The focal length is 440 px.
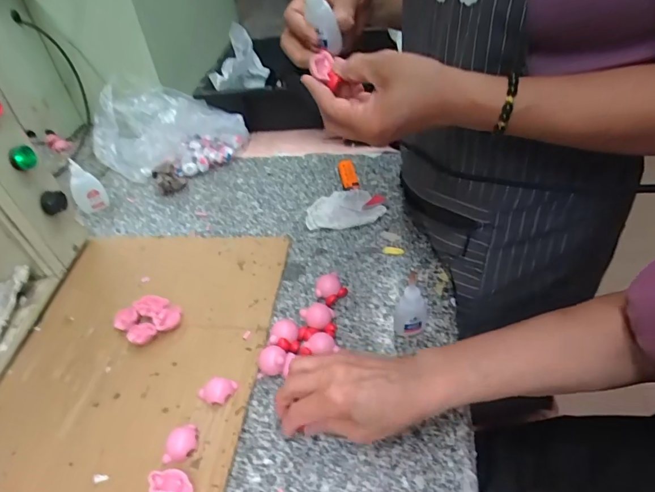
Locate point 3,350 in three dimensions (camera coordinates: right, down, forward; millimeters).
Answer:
(-354, 114, 476)

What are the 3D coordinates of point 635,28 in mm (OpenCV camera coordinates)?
(241, -170, 341)

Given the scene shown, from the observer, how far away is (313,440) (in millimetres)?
394

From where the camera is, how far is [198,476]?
372 millimetres

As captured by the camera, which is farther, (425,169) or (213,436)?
(425,169)

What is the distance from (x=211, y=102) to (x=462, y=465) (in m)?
0.719

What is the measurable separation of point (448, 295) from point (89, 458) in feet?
1.300

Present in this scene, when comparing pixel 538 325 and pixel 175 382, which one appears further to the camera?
pixel 175 382

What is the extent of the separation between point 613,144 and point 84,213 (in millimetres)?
718

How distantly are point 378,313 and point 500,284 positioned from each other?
0.138 meters

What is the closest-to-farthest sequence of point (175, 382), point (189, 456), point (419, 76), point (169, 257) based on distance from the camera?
1. point (419, 76)
2. point (189, 456)
3. point (175, 382)
4. point (169, 257)

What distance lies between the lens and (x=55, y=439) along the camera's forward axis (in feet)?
1.339

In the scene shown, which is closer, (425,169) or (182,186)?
(425,169)

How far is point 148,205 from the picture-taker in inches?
28.27

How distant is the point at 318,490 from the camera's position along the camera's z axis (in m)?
0.364

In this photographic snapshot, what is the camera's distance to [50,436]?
1.349 feet

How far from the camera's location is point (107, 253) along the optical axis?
2.058 feet

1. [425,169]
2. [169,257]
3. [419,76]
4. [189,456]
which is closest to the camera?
[419,76]

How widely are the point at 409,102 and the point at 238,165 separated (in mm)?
490

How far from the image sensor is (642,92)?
0.310m

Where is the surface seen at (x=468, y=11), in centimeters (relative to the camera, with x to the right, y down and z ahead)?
(11.9, -19.7, 36.5)

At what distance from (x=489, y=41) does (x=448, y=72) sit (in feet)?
0.156

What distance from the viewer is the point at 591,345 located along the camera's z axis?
0.352 metres
